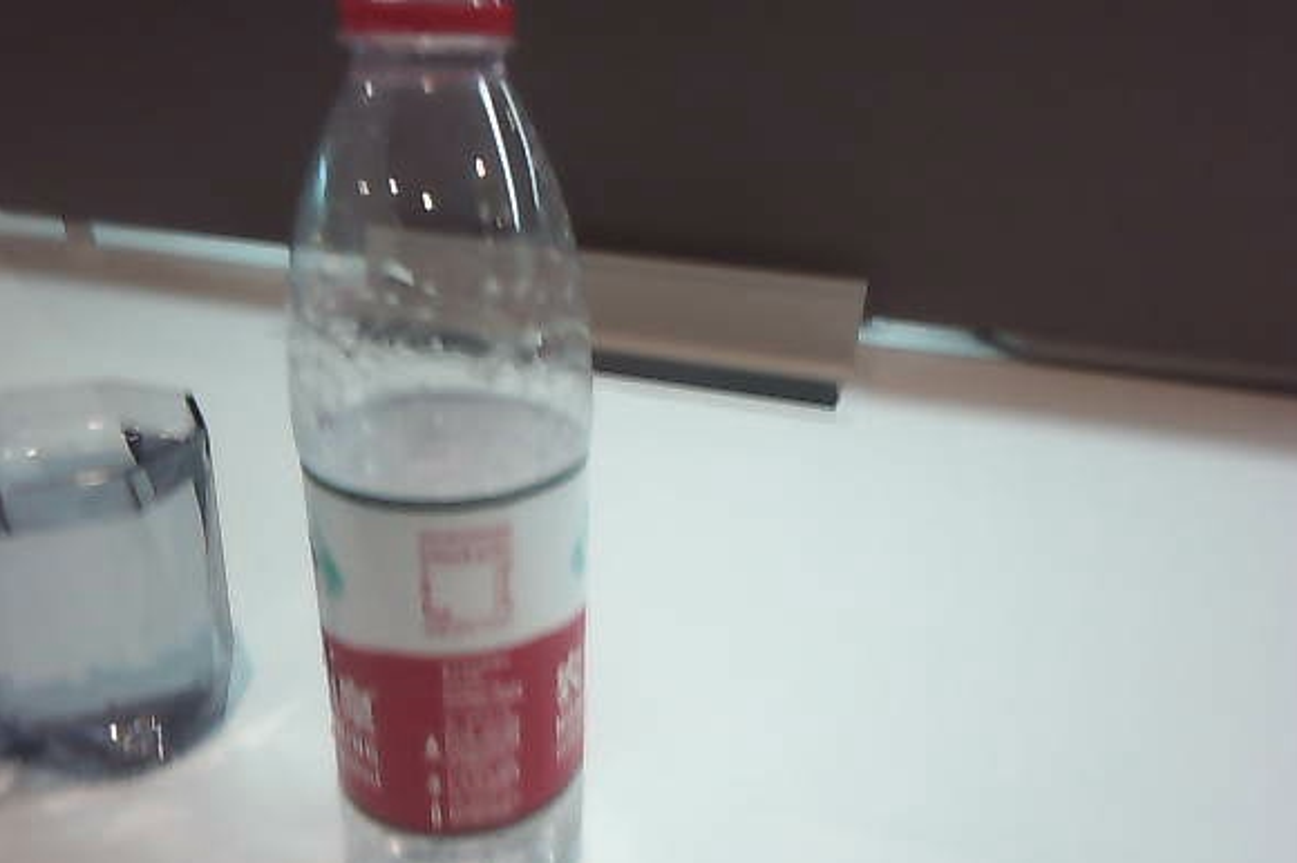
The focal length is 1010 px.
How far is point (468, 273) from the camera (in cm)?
18.6
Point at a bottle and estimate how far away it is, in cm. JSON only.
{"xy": [437, 302], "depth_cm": 18.6}
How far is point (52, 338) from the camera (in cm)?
67.2
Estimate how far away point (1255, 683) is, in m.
0.38
